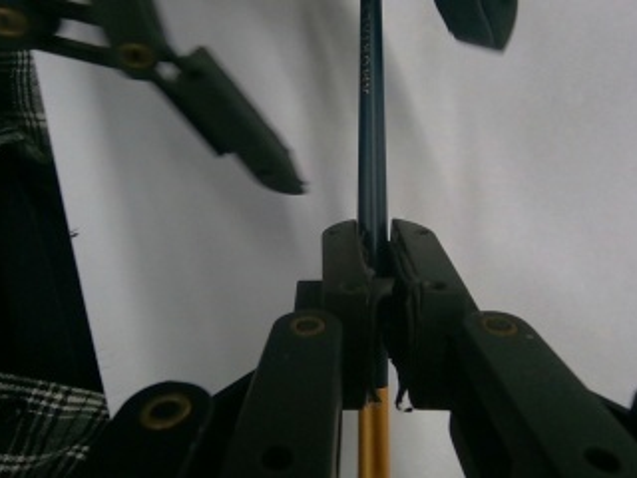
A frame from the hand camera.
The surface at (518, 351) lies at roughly 0.065m from the camera.
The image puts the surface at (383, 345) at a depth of 0.088m.
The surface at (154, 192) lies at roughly 0.173m from the camera.
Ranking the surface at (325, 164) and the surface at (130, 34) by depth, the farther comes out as the surface at (325, 164).
